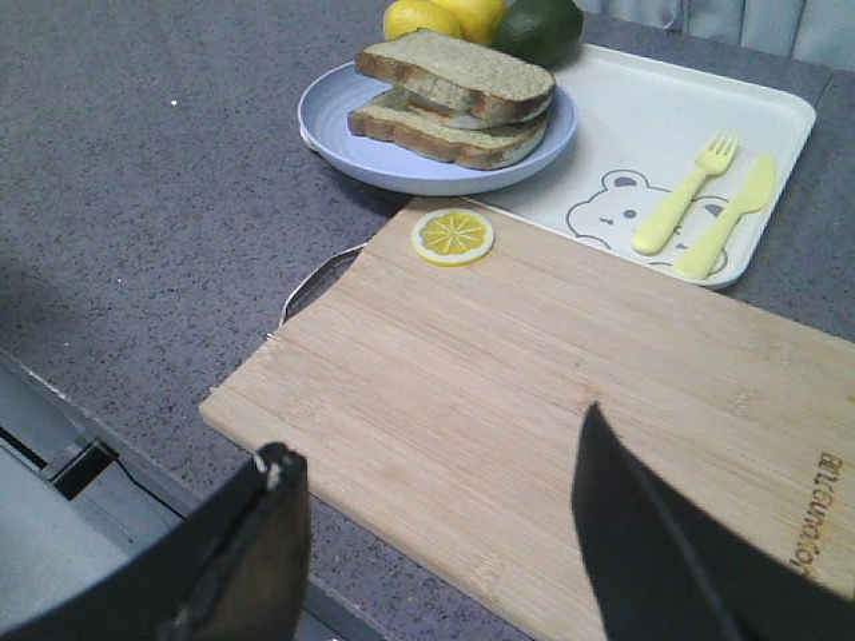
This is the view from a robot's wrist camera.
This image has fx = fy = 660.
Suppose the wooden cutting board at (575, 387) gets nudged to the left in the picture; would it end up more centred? yes
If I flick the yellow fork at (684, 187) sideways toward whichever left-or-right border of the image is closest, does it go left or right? right
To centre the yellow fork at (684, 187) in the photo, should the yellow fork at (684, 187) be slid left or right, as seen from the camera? left
